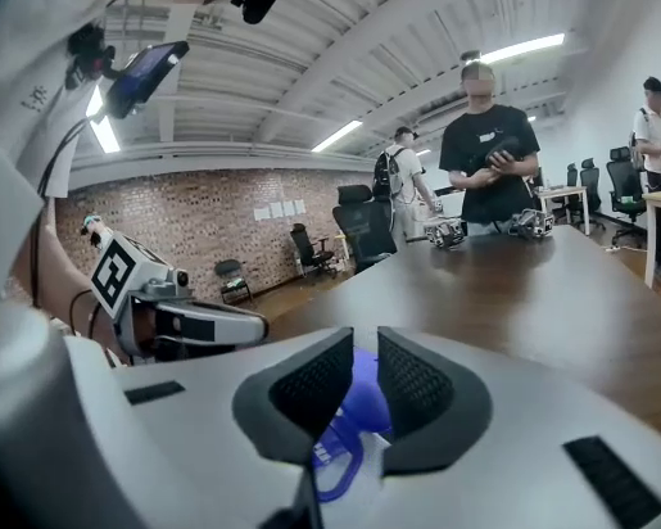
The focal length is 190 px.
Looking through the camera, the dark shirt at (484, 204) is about 729 mm away.
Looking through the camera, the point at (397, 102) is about 2540 mm away.
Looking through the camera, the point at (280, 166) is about 3770 mm away.
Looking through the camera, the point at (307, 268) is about 4238 mm away.
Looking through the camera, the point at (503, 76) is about 1526 mm away.
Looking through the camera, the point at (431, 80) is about 1950 mm away.
